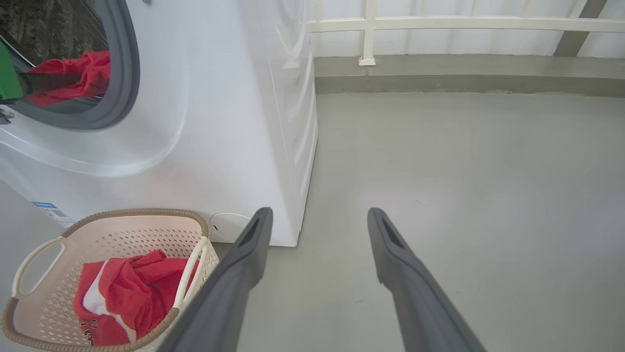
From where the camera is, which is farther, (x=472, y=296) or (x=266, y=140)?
(x=472, y=296)

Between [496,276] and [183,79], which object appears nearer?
[183,79]

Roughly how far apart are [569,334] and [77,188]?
909mm

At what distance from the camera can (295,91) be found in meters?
0.444

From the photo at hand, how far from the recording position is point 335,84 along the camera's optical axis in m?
1.029

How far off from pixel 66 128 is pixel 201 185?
222 millimetres

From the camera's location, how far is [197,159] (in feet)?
1.148

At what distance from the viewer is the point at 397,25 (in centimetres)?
95.9

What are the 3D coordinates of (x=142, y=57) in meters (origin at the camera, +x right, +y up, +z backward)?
(-0.195, 0.159, -0.270)

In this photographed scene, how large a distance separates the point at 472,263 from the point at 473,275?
0.095ft

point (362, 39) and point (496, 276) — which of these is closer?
point (496, 276)

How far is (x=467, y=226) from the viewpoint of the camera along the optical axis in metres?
0.541

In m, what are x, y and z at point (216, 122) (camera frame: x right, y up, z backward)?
(-0.120, 0.091, -0.301)

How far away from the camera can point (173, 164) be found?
36.3 cm

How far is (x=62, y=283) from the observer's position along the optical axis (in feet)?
1.338

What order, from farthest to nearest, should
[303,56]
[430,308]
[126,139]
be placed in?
[303,56], [126,139], [430,308]

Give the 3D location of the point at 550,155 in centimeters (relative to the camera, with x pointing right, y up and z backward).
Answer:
(69.8, 11.8, -68.0)

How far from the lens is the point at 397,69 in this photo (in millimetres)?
1002

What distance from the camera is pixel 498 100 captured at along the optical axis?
2.997ft

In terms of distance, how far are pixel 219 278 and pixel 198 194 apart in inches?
14.80

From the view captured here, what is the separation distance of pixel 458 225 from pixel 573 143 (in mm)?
554

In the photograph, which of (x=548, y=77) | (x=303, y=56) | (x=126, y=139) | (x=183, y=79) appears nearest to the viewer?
(x=183, y=79)

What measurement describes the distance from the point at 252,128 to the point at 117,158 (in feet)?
0.867
